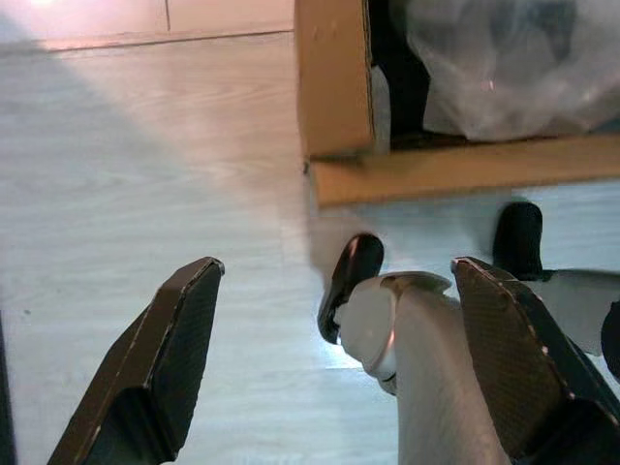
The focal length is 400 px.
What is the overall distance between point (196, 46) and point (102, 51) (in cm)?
15.8

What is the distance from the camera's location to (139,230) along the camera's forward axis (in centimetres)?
66.0

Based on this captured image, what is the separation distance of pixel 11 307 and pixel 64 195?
21.5 centimetres

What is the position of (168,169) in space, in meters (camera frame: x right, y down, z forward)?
(-0.246, -0.101, 0.655)

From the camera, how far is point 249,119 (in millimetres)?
647

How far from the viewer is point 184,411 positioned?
0.081 metres

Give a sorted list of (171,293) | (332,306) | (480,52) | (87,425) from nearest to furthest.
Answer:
1. (87,425)
2. (171,293)
3. (480,52)
4. (332,306)

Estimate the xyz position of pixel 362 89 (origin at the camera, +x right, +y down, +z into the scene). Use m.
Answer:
(0.032, -0.094, 0.265)

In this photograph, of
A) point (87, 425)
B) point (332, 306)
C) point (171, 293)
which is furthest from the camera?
point (332, 306)

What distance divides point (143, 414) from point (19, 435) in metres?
0.847

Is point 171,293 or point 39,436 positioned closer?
point 171,293

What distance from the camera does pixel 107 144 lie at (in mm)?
654

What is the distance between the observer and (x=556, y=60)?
0.278 meters

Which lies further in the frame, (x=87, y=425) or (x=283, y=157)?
(x=283, y=157)

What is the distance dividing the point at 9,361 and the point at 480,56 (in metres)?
0.835

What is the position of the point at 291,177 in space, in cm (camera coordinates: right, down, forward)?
(-4.0, -8.5, 64.9)

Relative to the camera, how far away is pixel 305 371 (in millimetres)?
670

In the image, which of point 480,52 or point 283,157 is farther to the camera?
point 283,157

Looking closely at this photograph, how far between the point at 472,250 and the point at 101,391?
66.4cm

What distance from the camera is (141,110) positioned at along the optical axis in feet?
2.131

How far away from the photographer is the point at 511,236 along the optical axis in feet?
2.038

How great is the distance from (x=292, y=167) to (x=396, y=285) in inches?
14.79

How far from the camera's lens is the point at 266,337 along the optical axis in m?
0.667
